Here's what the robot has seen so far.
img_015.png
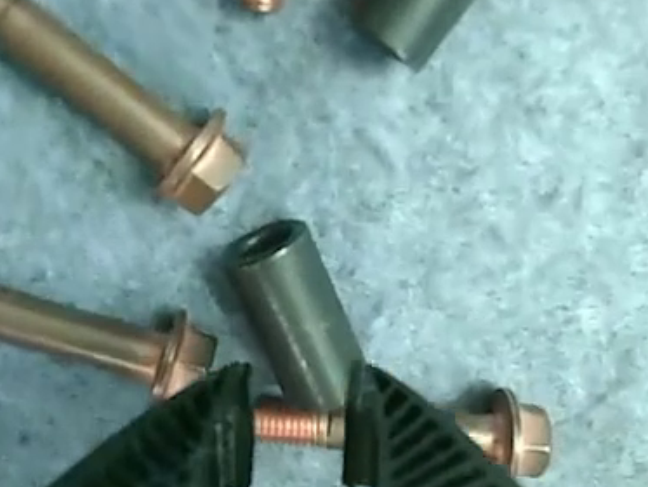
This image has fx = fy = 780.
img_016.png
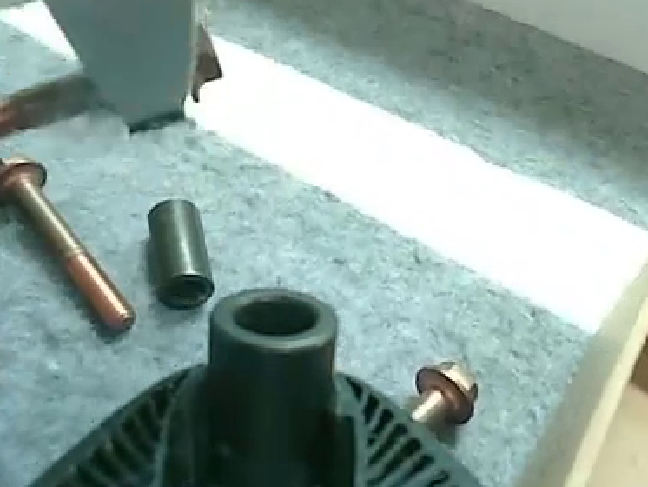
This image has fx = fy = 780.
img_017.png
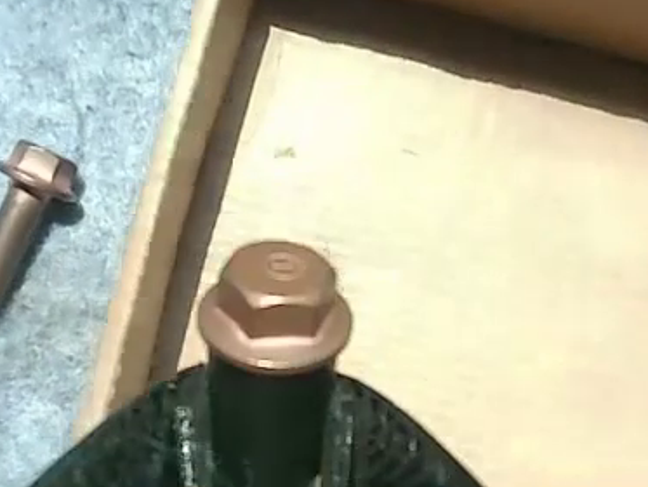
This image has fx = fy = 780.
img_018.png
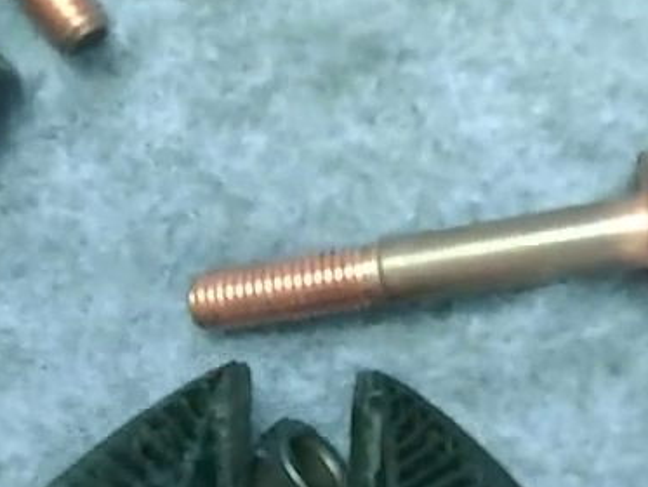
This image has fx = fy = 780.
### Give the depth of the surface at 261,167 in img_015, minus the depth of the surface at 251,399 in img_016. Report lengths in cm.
4.1 centimetres

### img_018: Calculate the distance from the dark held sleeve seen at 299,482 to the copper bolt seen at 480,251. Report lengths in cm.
4.1 centimetres

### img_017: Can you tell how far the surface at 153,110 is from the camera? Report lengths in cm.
20.6 centimetres

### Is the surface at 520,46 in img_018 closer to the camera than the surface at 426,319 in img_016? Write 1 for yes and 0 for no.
1

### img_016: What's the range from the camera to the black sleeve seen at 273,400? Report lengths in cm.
10.7 centimetres

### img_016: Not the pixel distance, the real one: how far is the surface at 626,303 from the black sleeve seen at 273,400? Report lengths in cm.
17.6 centimetres

